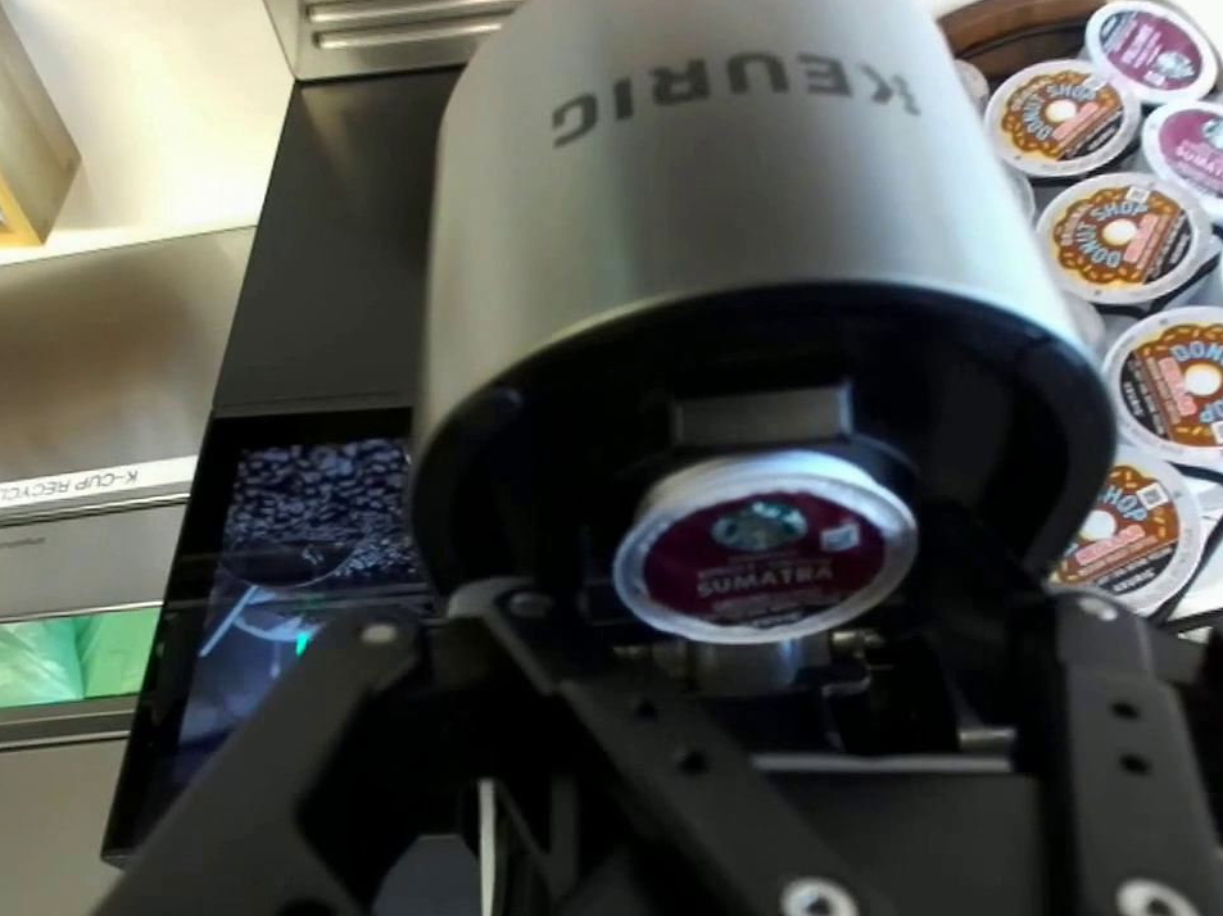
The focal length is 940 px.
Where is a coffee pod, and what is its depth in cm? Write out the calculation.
Position in the image: (765, 558)
Edges: (613, 560), (917, 534)
Apparent span = sqrt((917 - 613)^2 + (560 - 534)^2) = 305 px
Real span: about 5.0 cm
Depth = focal length * real span / apparent span = 940 * 5.0 / 305 = 15.4 cm
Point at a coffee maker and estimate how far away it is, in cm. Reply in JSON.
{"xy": [752, 185], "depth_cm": 13.0}
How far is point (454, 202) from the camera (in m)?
0.170
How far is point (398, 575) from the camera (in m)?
0.238
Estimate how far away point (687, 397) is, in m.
0.140
